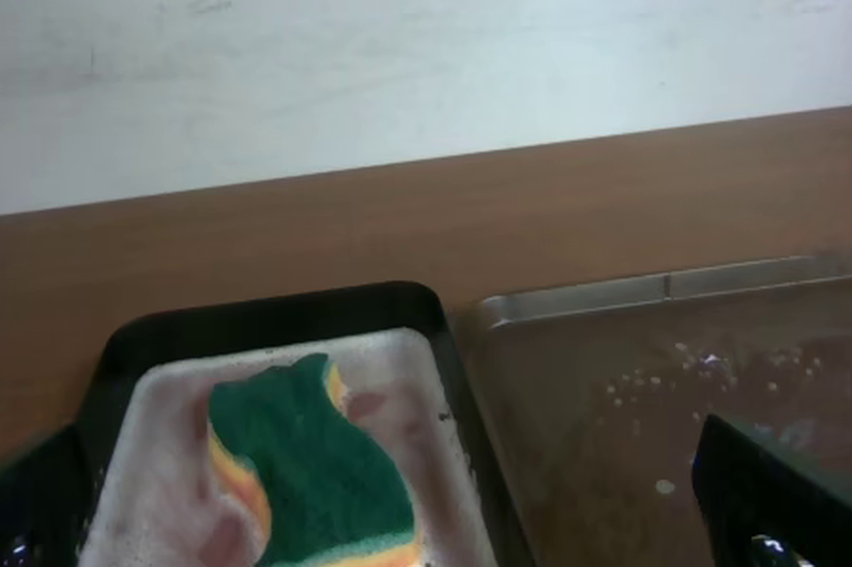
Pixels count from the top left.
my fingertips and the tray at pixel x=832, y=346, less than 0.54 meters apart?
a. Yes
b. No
a
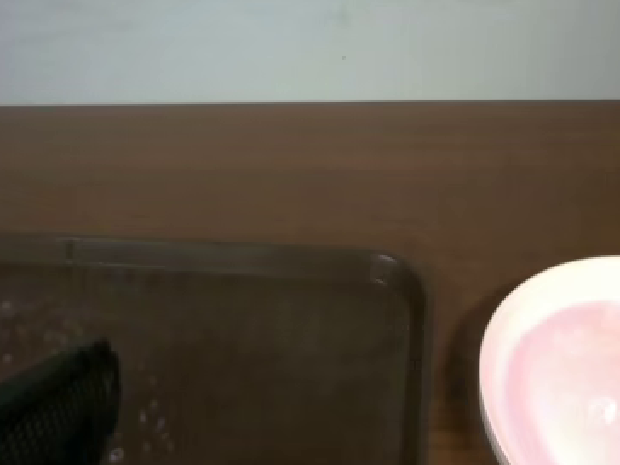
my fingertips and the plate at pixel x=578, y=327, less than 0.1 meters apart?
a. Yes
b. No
b
